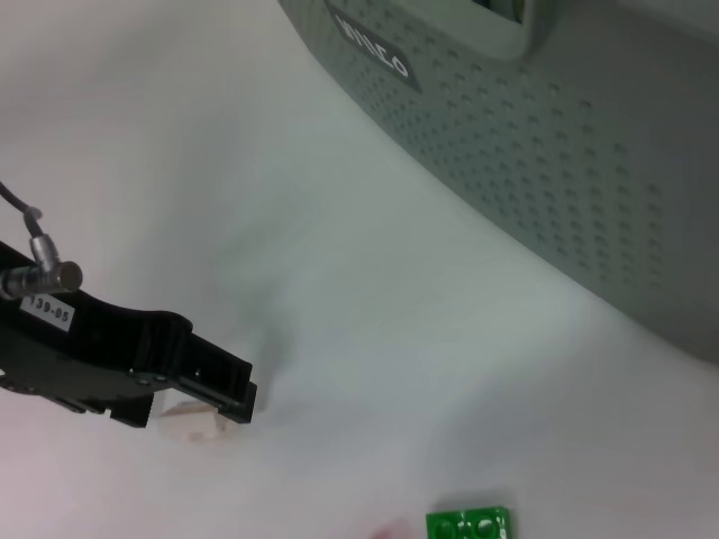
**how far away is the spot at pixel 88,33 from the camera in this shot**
0.520 meters.

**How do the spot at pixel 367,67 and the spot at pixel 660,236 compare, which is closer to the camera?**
The spot at pixel 660,236.

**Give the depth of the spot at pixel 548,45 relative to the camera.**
0.160 meters.

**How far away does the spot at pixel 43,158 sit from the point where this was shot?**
0.476 meters.

